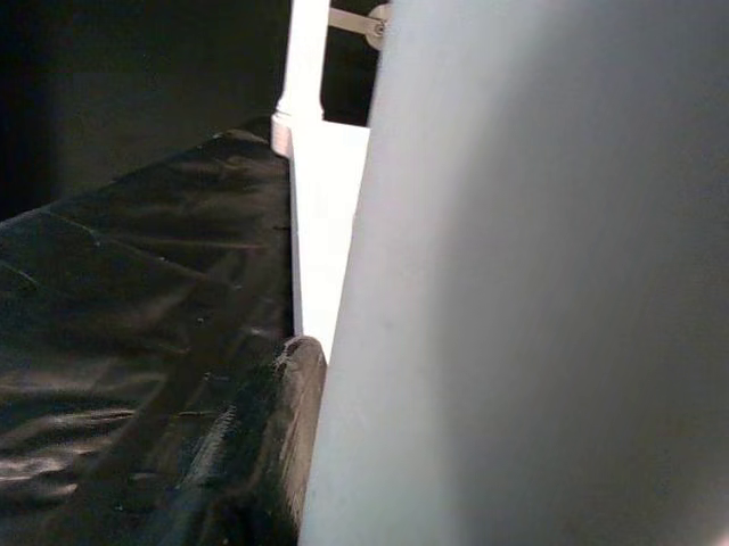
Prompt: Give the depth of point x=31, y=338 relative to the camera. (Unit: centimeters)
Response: around 18.8 cm

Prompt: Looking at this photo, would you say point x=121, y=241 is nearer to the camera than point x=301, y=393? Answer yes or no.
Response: no

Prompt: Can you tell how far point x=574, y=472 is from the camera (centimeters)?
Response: around 6.3 cm

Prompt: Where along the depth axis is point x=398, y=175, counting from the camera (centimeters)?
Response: around 6.3 cm

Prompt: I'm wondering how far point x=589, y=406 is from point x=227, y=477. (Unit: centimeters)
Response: around 4.7 cm

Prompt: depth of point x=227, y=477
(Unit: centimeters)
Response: around 5.9 cm

